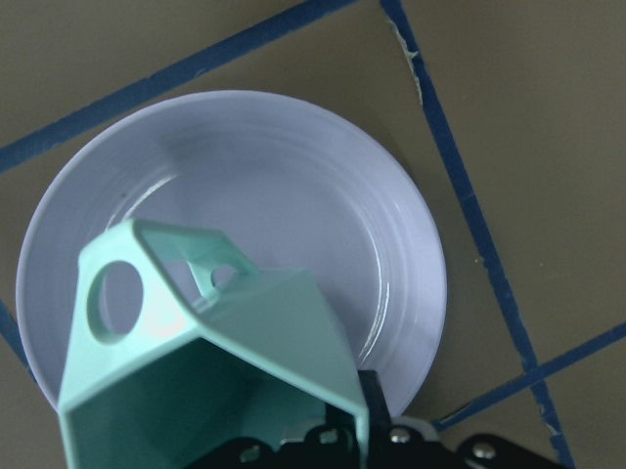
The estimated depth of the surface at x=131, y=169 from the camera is 8.2 inches.
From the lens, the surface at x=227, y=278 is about 8.7 inches away.
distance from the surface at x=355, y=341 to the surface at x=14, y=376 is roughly 7.1 inches
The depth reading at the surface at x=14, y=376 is 9.2 inches.
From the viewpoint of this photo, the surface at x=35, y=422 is 9.5 inches away.
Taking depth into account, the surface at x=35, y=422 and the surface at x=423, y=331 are 8.3 inches apart.
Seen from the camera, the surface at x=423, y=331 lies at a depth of 9.2 inches.
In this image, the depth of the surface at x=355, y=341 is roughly 9.7 inches.
